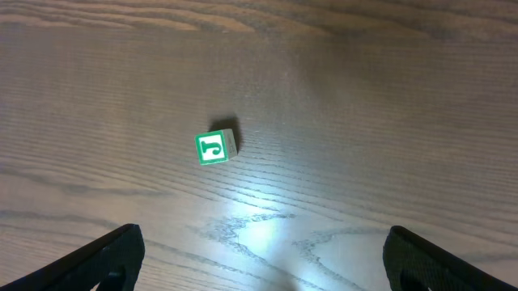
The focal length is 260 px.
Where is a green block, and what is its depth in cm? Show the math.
Location: (214, 141)
Edges: (198, 150), (235, 143)
Size in the image = √((235 - 198)² + (150 - 143)²) = 38 px
Physical size ≈ 3.8 cm
Distance = focal length · physical size / size in the image = 260 · 3.8 / 38 = 26.0 cm
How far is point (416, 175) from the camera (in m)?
0.25
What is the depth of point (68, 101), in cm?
31.1
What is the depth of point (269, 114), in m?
0.27
